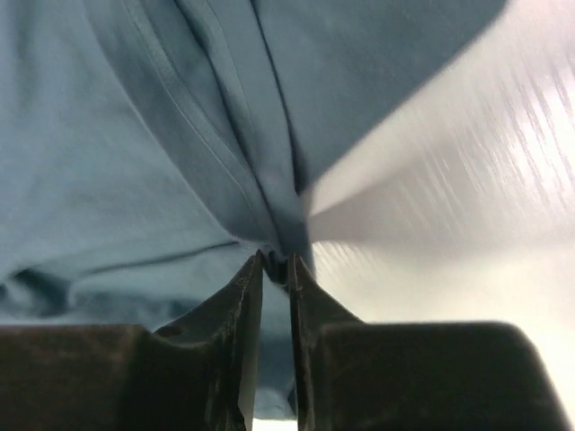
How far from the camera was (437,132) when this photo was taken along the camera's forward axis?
121mm

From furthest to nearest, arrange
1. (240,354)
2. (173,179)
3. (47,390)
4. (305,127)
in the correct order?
(173,179) > (305,127) > (240,354) > (47,390)

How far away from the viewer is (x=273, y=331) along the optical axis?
17.1 cm

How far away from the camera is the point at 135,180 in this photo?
0.167 metres

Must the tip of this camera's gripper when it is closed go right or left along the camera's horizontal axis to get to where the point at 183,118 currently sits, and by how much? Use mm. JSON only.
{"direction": "left", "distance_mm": 37}

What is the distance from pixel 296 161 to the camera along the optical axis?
14.3 cm

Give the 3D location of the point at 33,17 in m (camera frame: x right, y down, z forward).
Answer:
(-0.112, -0.088, 0.153)

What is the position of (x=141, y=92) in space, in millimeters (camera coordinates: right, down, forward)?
(-60, -50, 141)

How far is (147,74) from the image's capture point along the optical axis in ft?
0.453

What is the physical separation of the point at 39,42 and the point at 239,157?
10.9cm

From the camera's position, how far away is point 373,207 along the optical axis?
143 millimetres

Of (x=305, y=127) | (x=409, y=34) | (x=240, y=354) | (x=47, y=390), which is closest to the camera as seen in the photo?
(x=47, y=390)

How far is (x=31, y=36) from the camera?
0.158m

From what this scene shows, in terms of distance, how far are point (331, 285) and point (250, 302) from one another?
2.89 inches

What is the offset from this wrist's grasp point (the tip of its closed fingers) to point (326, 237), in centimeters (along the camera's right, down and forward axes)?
(2.2, -1.1, 0.9)

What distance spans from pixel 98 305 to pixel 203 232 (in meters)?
0.101

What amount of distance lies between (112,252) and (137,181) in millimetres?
49

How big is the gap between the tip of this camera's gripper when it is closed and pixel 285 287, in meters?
0.016

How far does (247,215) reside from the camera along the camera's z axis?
0.150 m

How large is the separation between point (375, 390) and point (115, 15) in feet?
0.512

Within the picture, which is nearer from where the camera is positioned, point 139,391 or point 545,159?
point 139,391

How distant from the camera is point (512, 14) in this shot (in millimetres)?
100

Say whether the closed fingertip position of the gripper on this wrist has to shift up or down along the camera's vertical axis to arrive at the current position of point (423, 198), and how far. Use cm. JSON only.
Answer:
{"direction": "up", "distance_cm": 2.7}

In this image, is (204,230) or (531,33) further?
(204,230)

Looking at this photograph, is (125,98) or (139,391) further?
(125,98)

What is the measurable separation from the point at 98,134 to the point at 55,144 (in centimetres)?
3.0

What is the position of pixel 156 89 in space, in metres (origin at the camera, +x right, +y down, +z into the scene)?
(-0.053, -0.051, 0.140)
